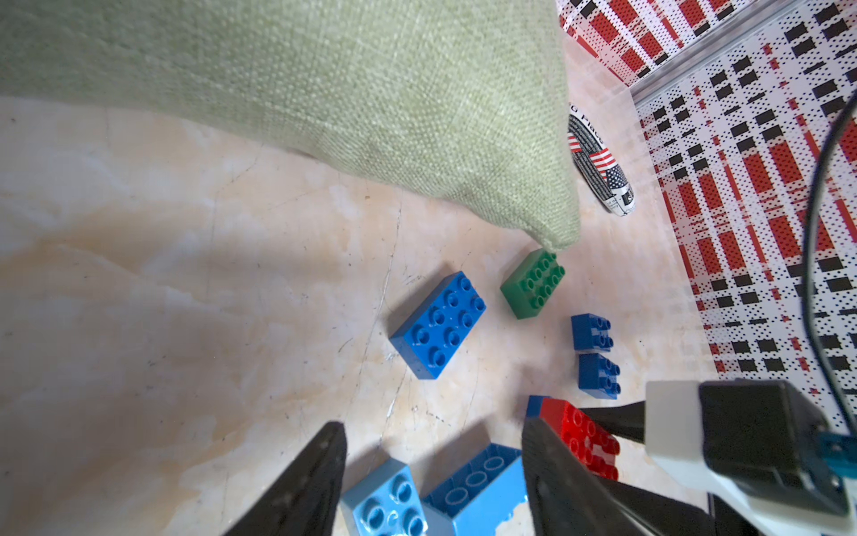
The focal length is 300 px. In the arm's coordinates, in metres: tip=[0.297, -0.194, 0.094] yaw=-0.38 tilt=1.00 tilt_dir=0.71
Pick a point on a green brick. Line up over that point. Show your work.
Green brick: at (531, 283)
Going straight down, the gripper lands at: (340, 418)
Error right in the image ≈ 0.142 m
Error up in the image ≈ 0.089 m
Image right, in the arm's axes = (cos(yaw), sin(yaw)) = (cos(-0.38), sin(-0.38)) = (0.929, -0.371)
Image up, in the arm's axes = (-sin(yaw), cos(yaw)) = (0.371, 0.929)
Move = error right × image right + error up × image up = 0.142 × (0.929, -0.371) + 0.089 × (0.371, 0.929) = (0.165, 0.030) m
Goal = tip + move = (0.297, -0.194) + (0.165, 0.030) = (0.462, -0.164) m
Distance to move = √(0.165² + 0.030²) = 0.168 m
Already lined up (within 0.02 m)? 0.168 ≥ 0.02, so no
